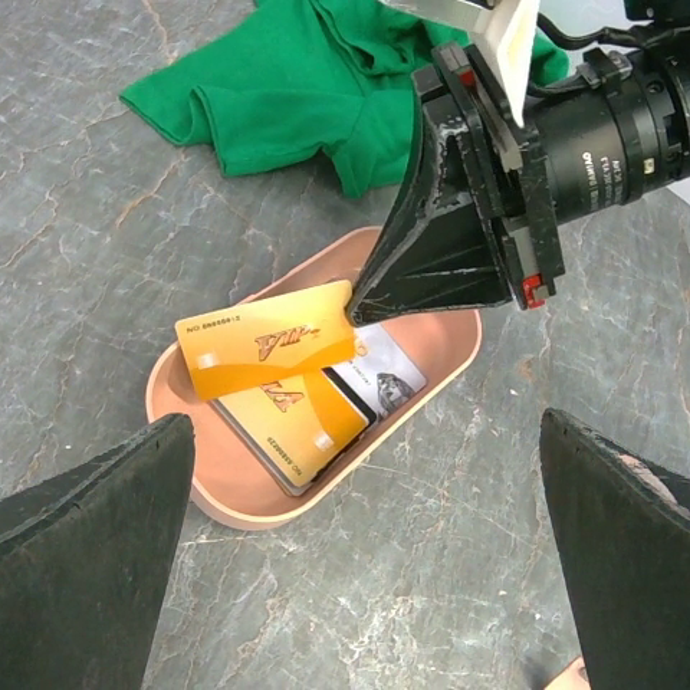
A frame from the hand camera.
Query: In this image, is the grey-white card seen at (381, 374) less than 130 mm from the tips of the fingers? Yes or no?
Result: No.
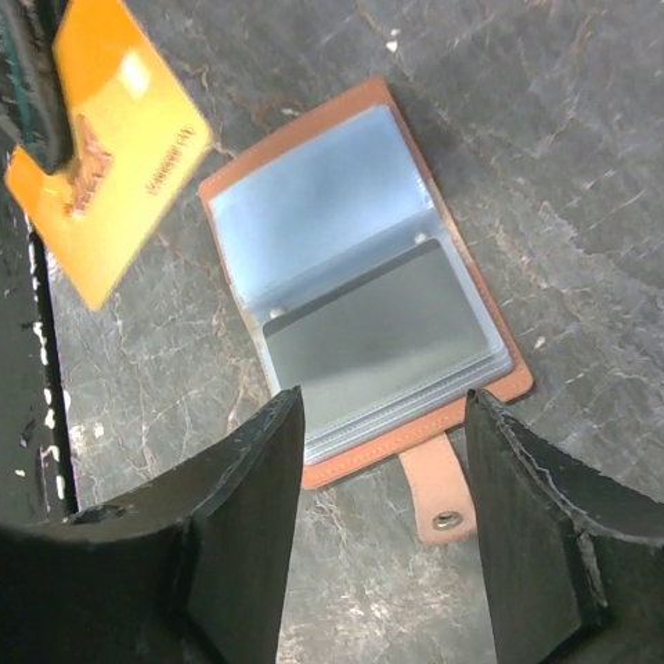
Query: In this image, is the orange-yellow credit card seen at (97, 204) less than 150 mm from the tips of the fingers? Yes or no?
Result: Yes.
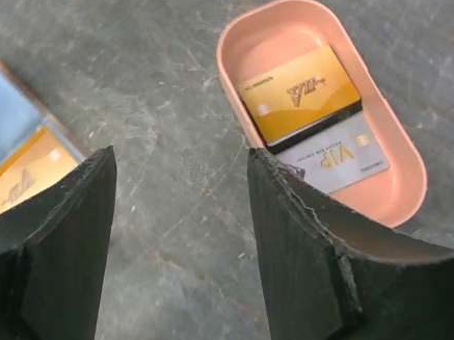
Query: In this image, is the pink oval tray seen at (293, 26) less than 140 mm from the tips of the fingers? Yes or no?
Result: No.
